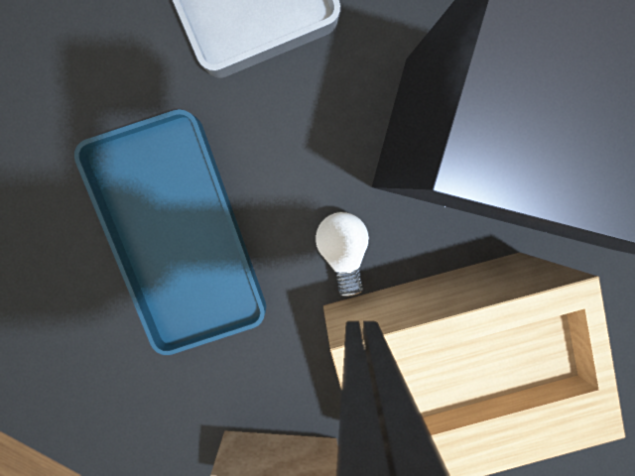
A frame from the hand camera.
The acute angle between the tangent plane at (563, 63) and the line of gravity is 90°.
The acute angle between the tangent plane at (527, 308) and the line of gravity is 90°.
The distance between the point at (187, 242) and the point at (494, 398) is 15.8 cm.
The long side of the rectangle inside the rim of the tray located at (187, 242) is 10.5 cm.
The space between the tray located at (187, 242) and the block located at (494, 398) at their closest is 2.9 cm.
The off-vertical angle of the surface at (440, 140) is 0°.
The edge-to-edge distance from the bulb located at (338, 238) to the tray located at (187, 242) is 3.5 cm.
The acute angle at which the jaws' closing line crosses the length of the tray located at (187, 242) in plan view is 72°.
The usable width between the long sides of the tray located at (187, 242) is 5.5 cm.
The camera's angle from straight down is 8°.
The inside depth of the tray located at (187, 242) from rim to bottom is 0.8 cm.
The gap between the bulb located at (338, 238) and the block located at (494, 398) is 0.7 cm.
